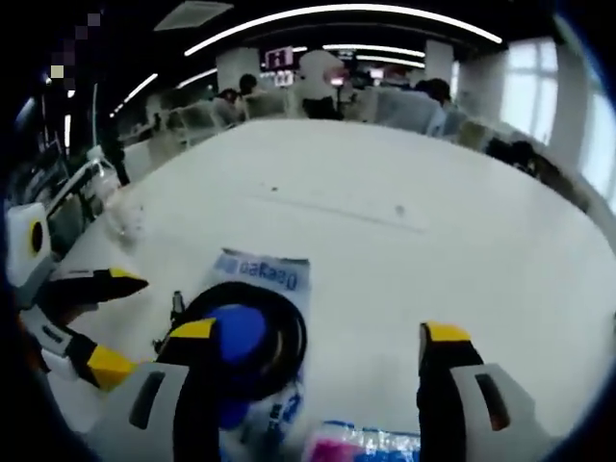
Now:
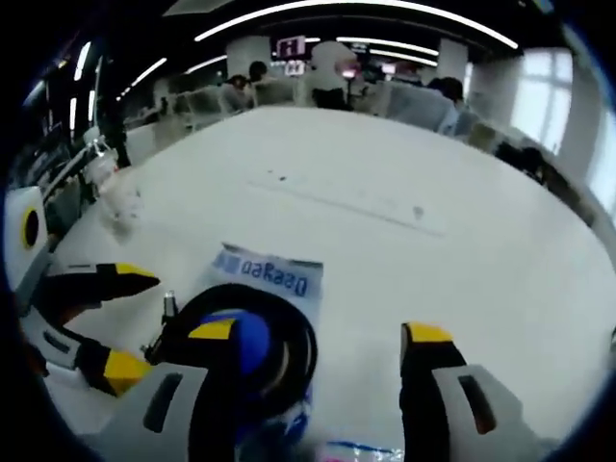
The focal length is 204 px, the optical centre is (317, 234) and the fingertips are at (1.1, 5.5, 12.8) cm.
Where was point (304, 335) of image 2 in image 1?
[295, 323]
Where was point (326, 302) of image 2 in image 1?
[315, 295]
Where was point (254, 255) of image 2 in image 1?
[250, 257]
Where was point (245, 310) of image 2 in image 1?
[243, 304]
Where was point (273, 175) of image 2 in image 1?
[266, 186]
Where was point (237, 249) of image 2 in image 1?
[235, 253]
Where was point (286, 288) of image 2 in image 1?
[279, 283]
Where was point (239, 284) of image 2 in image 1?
[238, 282]
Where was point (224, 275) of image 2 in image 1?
[225, 275]
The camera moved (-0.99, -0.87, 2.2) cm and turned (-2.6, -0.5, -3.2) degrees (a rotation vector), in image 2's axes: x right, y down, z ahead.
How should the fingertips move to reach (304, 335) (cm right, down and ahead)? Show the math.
In image 1: (295, 323)
Lens distortion: too large to triangulate
Estimated depth ≈ 12.6 cm
Right of the camera ≈ -0.9 cm
Down from the camera ≈ 6.8 cm
From the fingertips = (right, down, depth) - fingertips = (-0.9, 6.8, 12.6) - (1.1, 5.5, 12.8) = (-2.0, 1.3, -0.2) cm
Would closing now pinch that exact spot? maybe
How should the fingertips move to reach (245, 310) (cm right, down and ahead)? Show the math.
In image 1: (243, 304)
Lens distortion: small
With the camera's turn undone = (243, 304) rotated by (2.6, 0.5, 3.2) degrees = (243, 290)
Disparity in y = 290 - 310 = -20 px
Pixels from centre = 290 - 234 = 56 px
Depth = (focal length * move down - pixels from centre * move ahead) / disparity = (204 * (-0.87) - 56 * 2.2) / (-20) = (-177.48 - 123.2) / (-20) = -300.68 / (-20) = 15.0 cm
Right of the camera ≈ -5.8 cm
Down from the camera ≈ 6.1 cm
From the fingertips = (right, down, depth) - fingertips = (-5.8, 6.1, 15.0) - (1.1, 5.5, 12.8) = (-6.9, 0.6, 2.2) cm
Would closing now pinch that exact spot? no
